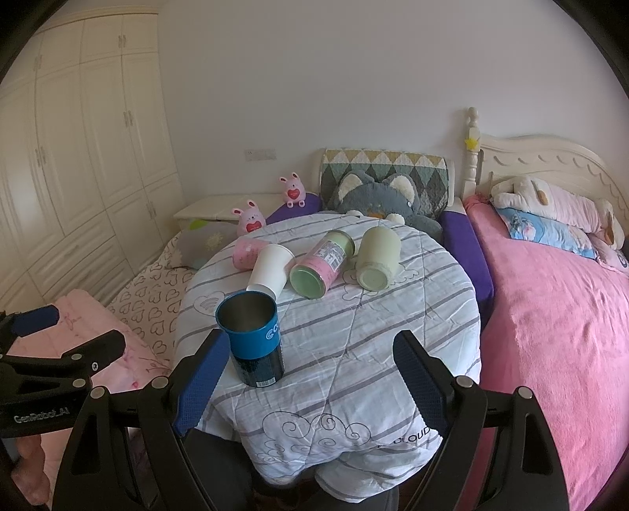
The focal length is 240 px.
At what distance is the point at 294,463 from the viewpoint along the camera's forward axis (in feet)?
0.88

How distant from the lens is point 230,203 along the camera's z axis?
1.61 metres

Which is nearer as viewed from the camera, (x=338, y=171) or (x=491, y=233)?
(x=491, y=233)

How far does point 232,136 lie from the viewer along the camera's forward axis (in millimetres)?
1486

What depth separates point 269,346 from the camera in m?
0.24

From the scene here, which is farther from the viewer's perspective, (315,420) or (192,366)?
(315,420)

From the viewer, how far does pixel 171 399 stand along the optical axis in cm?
6.5

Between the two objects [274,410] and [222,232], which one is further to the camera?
[222,232]

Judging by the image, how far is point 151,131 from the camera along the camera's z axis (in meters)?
1.46

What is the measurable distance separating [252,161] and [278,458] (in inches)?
66.51

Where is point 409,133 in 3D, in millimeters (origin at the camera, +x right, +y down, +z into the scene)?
(534, -732, 1077)

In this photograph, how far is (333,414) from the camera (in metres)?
0.24

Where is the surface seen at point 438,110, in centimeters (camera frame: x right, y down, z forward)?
(67.0, -82.9, 93.3)

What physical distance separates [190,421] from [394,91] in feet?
4.66

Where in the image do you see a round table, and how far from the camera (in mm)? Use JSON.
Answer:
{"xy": [413, 315], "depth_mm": 350}

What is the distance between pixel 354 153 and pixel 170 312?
1.24 meters

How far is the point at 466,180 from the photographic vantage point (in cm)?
104.7

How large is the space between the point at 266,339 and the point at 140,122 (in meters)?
2.13
